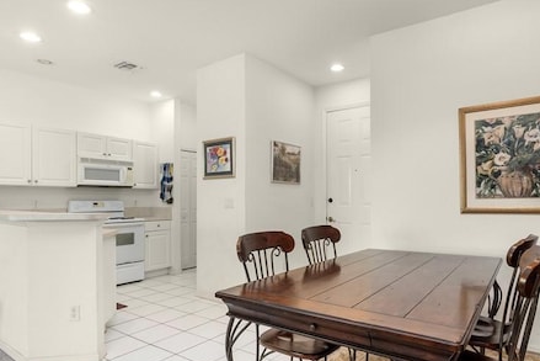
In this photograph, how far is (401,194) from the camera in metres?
3.05

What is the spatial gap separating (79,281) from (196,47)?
2491mm

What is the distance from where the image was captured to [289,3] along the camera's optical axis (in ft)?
9.58

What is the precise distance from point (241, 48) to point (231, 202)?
1.61m

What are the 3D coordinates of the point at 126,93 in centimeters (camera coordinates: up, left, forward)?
(126, 208, 553)

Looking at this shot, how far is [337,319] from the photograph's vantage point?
3.81 ft

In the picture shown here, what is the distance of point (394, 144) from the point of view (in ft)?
10.3

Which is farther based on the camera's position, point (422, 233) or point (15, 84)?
point (15, 84)

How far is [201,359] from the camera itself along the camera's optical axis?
8.42ft

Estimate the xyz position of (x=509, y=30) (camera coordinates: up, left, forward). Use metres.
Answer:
(1.16, -1.86, 2.64)

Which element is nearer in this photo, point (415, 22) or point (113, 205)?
point (415, 22)

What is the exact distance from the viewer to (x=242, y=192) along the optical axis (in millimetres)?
3829

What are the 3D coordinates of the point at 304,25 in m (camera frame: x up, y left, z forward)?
(1.38, -0.33, 3.26)

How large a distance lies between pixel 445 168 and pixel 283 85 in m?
2.25

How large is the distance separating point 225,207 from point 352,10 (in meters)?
2.32

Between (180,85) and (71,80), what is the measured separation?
1.38m

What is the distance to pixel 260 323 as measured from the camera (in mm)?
1465

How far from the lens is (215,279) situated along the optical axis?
13.3ft

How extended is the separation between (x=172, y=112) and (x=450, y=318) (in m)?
5.35

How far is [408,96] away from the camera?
3071 mm

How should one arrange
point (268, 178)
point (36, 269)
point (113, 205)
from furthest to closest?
point (113, 205)
point (268, 178)
point (36, 269)

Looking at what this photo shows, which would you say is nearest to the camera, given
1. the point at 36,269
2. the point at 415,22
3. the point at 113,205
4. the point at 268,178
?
the point at 36,269

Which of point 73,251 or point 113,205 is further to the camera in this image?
point 113,205
